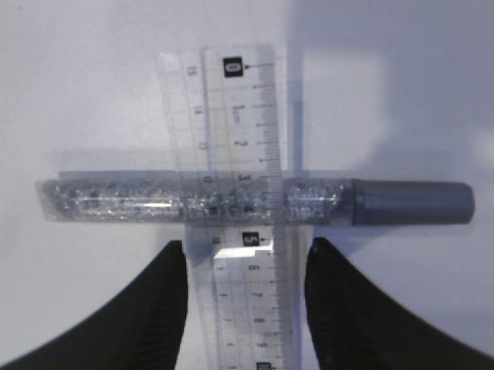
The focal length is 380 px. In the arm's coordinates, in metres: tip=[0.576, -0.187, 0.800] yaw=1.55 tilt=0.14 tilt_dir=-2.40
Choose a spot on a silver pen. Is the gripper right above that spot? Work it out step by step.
Silver pen: at (255, 200)
Going straight down, the gripper lands at: (245, 247)
Error right in the image ≈ 0.004 m
Error up in the image ≈ 0.017 m
Image right, in the arm's axes = (cos(yaw), sin(yaw)) = (cos(1.55), sin(1.55)) = (0.021, 1.000)
Image up, in the arm's axes = (-sin(yaw), cos(yaw)) = (-1.000, 0.021)
Move = error right * image right + error up * image up = 0.004 * (0.021, 1.000) + 0.017 * (-1.000, 0.021) = (-0.017, 0.004) m
New position = tip + move = (0.576, -0.187) + (-0.017, 0.004) = (0.559, -0.183) m
Length of the move = sqrt((-0.017)^2 + 0.004^2) = 0.017 m
Lined up (within 0.02 m)? 0.017 < 0.02, so yes
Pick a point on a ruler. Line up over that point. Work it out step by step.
Ruler: at (243, 146)
Going straight down, the gripper lands at: (245, 247)
Error right in the image ≈ -0.001 m
Error up in the image ≈ 0.033 m
Image right, in the arm's axes = (cos(yaw), sin(yaw)) = (cos(1.55), sin(1.55)) = (0.021, 1.000)
Image up, in the arm's axes = (-sin(yaw), cos(yaw)) = (-1.000, 0.021)
Move = error right * image right + error up * image up = -0.001 * (0.021, 1.000) + 0.033 * (-1.000, 0.021) = (-0.033, 0.000) m
New position = tip + move = (0.576, -0.187) + (-0.033, 0.000) = (0.543, -0.187) m
Length of the move = sqrt((-0.033)^2 + 0.000^2) = 0.033 m
Lined up already (within 0.02 m)? 0.033 >= 0.02, so no
